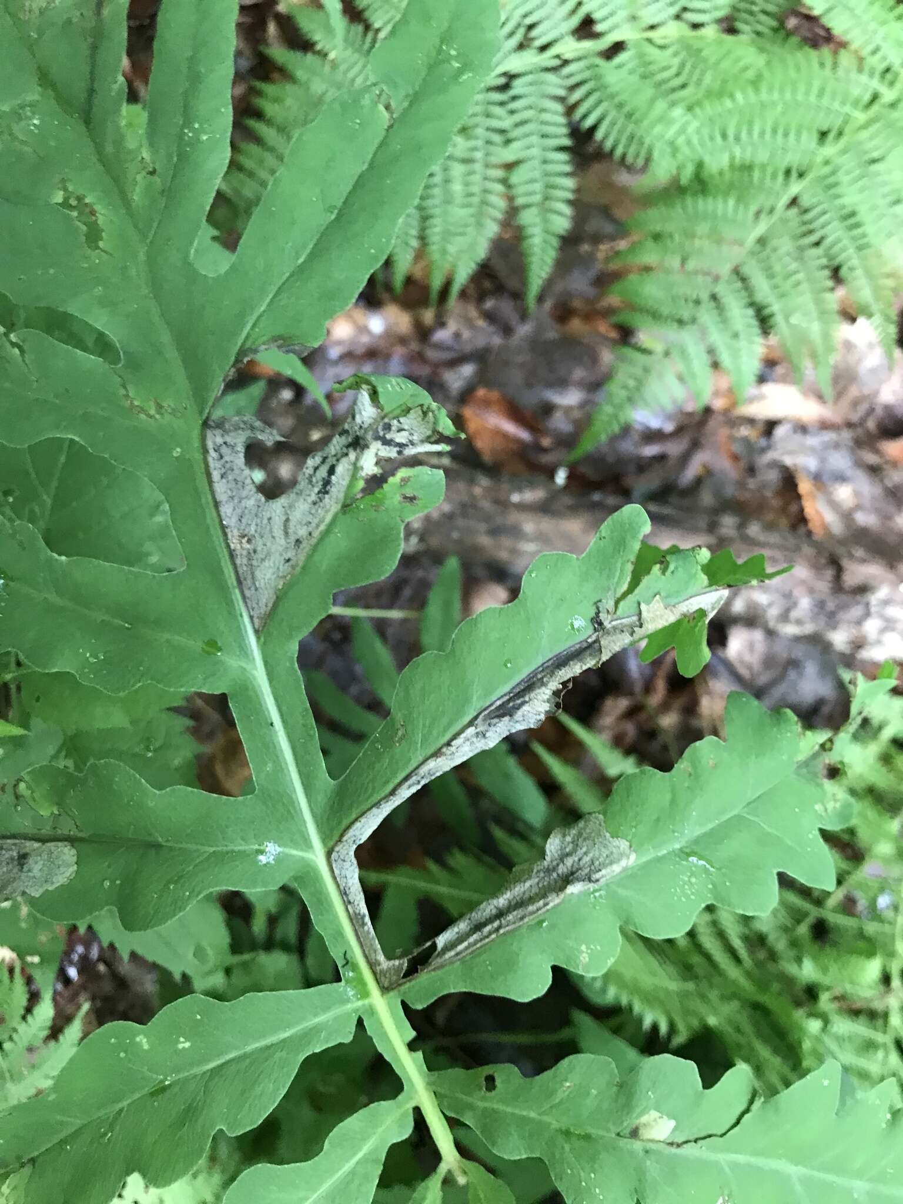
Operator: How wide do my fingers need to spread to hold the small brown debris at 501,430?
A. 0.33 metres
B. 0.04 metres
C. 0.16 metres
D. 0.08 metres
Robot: B
